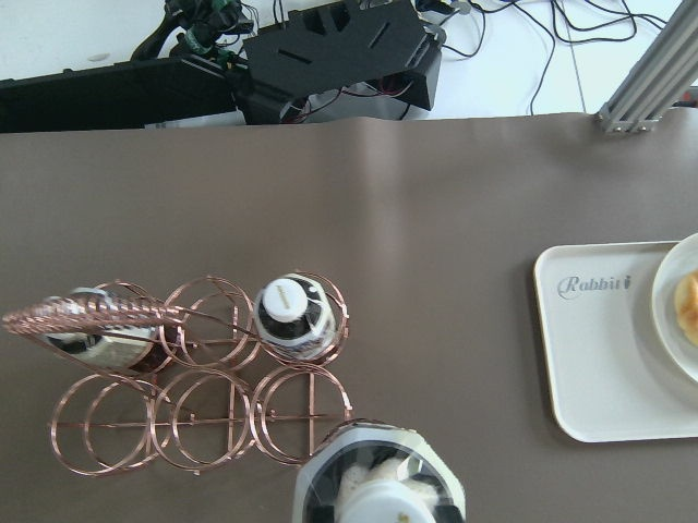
Seen from the camera, the surface at (112, 109) lies at a depth of 80.2 centimeters.
The range from the camera to the surface at (425, 399) is 55.5 centimeters.
The estimated depth of the surface at (422, 373) from the camera is 56.4 centimeters.
